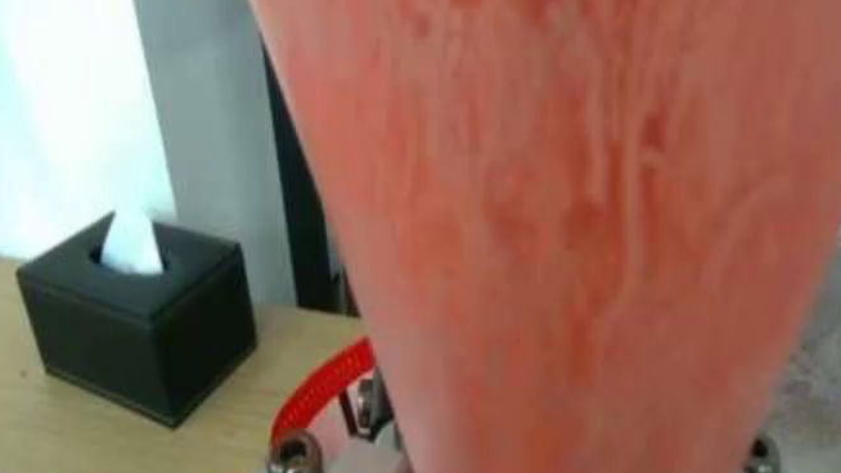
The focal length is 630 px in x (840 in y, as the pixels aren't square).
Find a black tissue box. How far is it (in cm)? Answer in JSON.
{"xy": [151, 342], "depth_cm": 55.3}
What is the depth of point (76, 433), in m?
0.593
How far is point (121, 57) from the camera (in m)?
0.699
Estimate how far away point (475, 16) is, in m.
0.045
